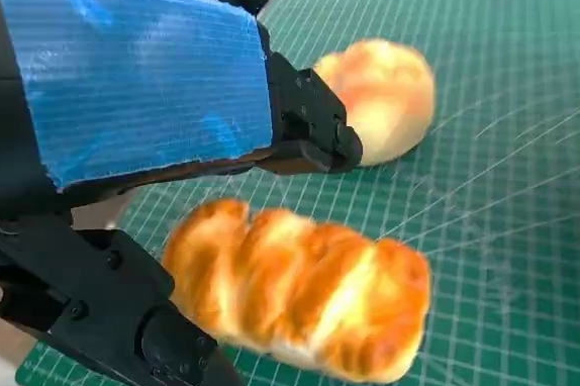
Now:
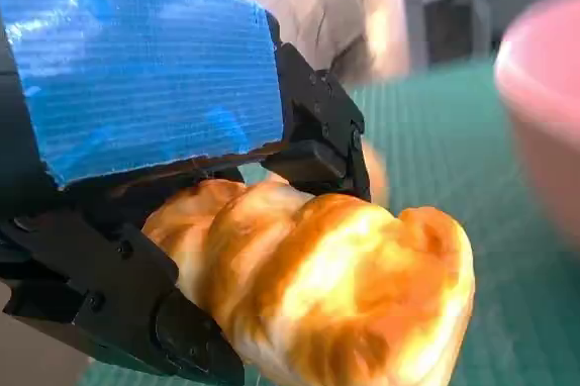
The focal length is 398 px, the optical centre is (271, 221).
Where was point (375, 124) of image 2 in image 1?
[437, 19]
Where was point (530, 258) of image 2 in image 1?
[565, 211]
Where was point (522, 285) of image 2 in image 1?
[548, 238]
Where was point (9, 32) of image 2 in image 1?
moved
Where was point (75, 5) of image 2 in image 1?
moved
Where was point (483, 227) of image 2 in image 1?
[525, 168]
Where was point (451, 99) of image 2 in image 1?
[534, 1]
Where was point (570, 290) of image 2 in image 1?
out of view
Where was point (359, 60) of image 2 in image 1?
out of view
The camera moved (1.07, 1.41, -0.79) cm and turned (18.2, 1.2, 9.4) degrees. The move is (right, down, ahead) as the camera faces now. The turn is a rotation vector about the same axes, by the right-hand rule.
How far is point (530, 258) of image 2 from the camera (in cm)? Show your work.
In image 1: (565, 211)
Lens distortion: small
Corrected for the turn = (565, 211) rotated by (-18.2, -1.2, -9.4) degrees = (564, 290)
Disparity in x = 564 - 530 = 34 px
Pixels from centre = 564 - 271 = 293 px
Depth = (focal length * move right - pixels from centre * move ahead) / disparity = (398 * 1.07 - 293 * (-0.79)) / 34 = (425.86 - (-231.47)) / 34 = 657.33 / 34 = 19.3 cm
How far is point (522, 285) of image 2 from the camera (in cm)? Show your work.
In image 1: (548, 238)
Lens distortion: small
Corrected for the turn = (548, 238) rotated by (-18.2, -1.2, -9.4) degrees = (558, 321)
Disparity in x = 558 - 522 = 36 px
Pixels from centre = 558 - 271 = 287 px
Depth = (focal length * move right - pixels from centre * move ahead) / disparity = (398 * 1.07 - 287 * (-0.79)) / 36 = (425.86 - (-226.73)) / 36 = 652.59 / 36 = 18.1 cm
